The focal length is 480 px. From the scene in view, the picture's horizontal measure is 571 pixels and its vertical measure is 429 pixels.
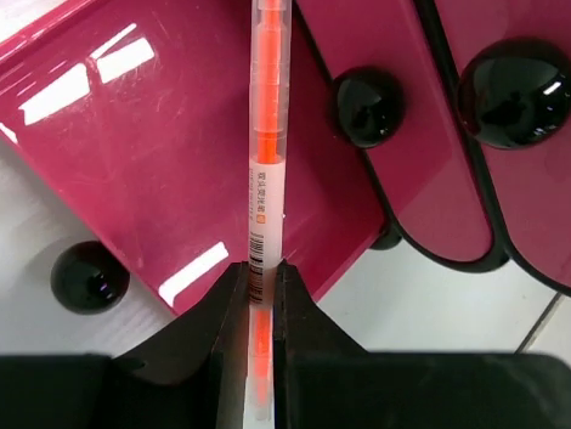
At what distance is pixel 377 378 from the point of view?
3.3 cm

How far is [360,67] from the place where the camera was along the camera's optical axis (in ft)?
0.581

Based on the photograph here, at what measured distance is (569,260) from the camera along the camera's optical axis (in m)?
0.170

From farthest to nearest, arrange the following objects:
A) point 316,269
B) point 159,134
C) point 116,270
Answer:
point 316,269 > point 159,134 > point 116,270

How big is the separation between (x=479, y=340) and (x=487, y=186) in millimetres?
285

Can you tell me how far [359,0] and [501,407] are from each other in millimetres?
160

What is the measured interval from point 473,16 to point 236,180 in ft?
0.456

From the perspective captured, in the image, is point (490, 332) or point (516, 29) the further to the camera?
point (490, 332)

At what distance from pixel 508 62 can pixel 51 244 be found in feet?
0.609

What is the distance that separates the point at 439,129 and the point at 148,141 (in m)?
0.126

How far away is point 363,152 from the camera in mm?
220

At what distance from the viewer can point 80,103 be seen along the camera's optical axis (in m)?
0.198

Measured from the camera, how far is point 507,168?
16.4 centimetres

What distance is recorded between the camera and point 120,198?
21.2 centimetres

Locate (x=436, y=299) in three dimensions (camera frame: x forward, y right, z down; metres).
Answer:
(0.372, 0.118, 0.066)

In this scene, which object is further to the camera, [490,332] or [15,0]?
[490,332]

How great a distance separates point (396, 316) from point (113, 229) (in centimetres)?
21.8

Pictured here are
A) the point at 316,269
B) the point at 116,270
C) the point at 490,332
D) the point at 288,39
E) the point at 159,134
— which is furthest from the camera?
the point at 490,332

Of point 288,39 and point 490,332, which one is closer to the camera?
point 288,39

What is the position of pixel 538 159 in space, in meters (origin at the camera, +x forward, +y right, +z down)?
(0.152, 0.081, -0.018)

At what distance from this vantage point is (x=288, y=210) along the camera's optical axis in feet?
0.858

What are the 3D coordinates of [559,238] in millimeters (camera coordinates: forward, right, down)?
(167, 96, 9)

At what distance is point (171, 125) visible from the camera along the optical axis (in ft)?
0.726
